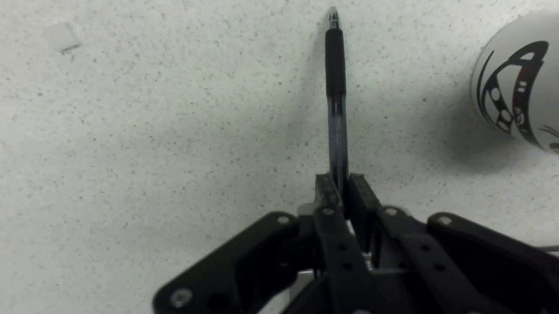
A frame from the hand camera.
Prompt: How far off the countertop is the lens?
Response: 22.3 centimeters.

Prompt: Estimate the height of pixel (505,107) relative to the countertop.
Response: 3.5 centimeters.

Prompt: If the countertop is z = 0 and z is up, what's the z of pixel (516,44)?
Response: 2.7 centimeters.

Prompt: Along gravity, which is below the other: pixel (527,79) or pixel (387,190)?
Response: Pixel (387,190).

